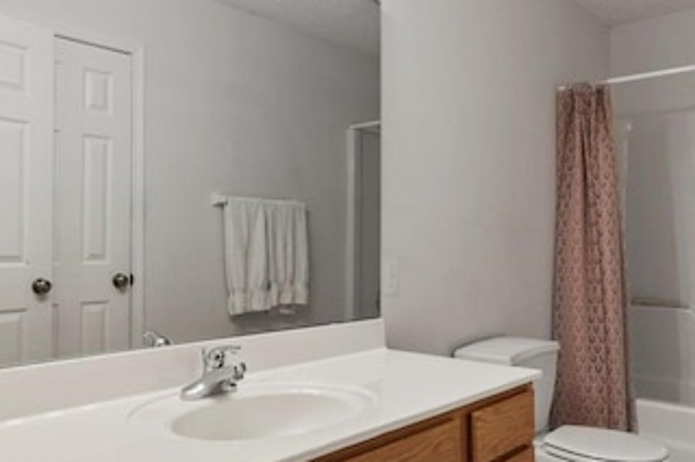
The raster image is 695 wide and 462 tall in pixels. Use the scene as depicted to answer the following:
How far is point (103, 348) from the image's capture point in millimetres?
1313

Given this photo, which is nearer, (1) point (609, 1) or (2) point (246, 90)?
(2) point (246, 90)

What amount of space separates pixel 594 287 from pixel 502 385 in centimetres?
168

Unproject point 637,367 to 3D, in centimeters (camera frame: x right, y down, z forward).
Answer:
(156, 75, 356)

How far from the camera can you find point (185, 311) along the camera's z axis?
148 centimetres

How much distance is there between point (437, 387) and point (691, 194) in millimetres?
2609

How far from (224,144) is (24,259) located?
0.59m

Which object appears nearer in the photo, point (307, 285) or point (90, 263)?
point (90, 263)

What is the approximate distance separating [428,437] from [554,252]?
2023mm

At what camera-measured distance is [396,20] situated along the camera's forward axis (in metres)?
2.18

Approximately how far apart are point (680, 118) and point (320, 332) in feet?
8.74

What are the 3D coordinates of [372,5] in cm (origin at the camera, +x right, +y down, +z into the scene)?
(7, -71, 206)

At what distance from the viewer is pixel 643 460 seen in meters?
2.09

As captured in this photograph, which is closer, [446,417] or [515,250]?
[446,417]

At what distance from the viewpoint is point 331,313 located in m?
1.87

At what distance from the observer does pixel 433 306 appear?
2.29 m

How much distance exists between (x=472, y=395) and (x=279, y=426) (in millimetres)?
441

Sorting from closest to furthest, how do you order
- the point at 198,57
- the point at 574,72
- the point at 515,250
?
the point at 198,57, the point at 515,250, the point at 574,72

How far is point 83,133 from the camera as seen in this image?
131 centimetres

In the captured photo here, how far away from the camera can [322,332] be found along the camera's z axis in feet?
5.99

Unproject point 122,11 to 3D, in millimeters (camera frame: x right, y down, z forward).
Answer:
(-505, -488, 1407)

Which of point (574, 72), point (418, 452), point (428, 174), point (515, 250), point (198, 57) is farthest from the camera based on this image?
point (574, 72)

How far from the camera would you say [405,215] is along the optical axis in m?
2.19
